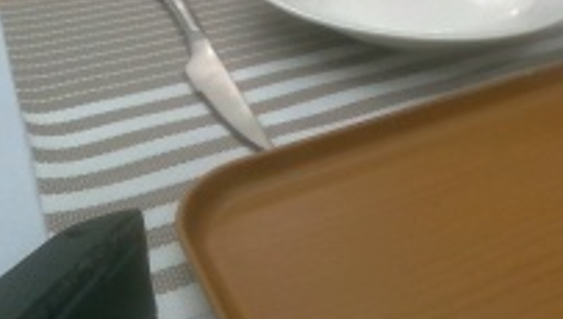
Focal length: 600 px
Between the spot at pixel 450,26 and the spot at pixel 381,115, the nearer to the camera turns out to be the spot at pixel 381,115.
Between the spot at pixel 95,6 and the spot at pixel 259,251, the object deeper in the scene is the spot at pixel 95,6.
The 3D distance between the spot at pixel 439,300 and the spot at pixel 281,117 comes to 13.0 cm.
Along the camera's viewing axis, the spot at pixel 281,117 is 29.6 cm out.
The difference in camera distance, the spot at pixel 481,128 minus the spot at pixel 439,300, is 7.5 cm.
